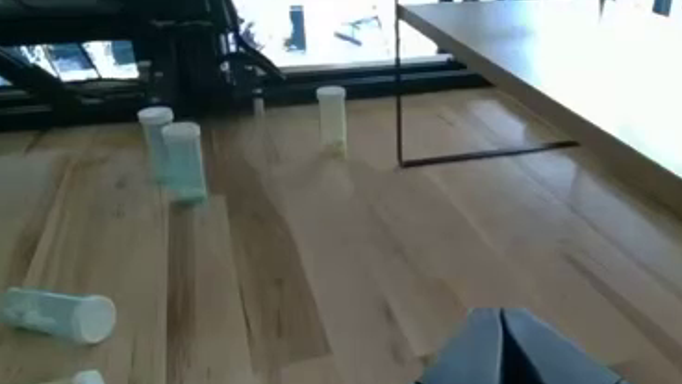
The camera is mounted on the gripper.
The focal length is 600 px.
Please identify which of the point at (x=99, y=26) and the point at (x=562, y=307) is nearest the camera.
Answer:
The point at (x=562, y=307).
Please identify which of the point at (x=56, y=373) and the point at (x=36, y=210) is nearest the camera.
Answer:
The point at (x=56, y=373).
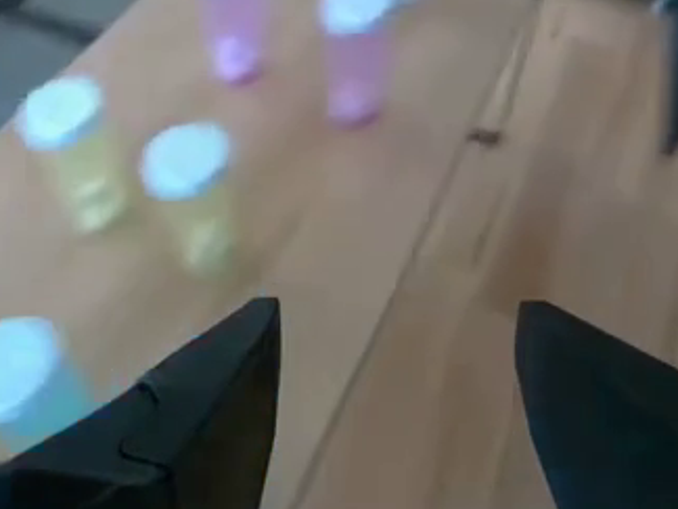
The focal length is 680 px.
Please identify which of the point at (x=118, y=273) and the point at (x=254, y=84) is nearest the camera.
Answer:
The point at (x=118, y=273).
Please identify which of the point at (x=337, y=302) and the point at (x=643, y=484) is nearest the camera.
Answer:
The point at (x=643, y=484).
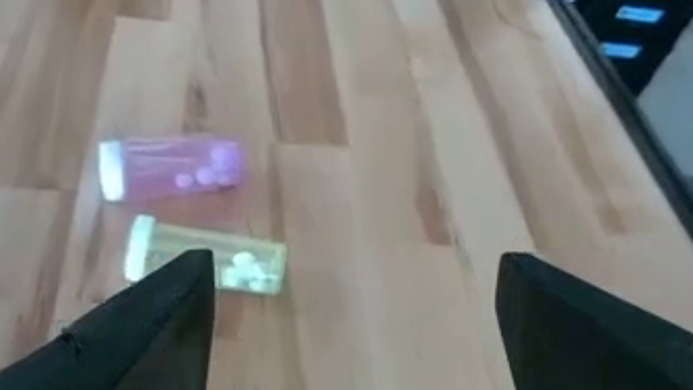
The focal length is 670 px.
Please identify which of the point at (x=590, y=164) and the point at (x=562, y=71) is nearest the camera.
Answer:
The point at (x=590, y=164).
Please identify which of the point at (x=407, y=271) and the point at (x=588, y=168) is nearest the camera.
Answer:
The point at (x=407, y=271).
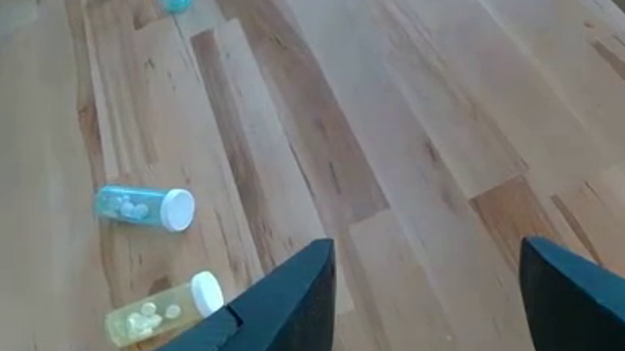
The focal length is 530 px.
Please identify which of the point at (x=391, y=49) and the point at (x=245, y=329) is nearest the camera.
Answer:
The point at (x=245, y=329).
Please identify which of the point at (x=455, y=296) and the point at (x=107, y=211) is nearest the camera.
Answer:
The point at (x=455, y=296).
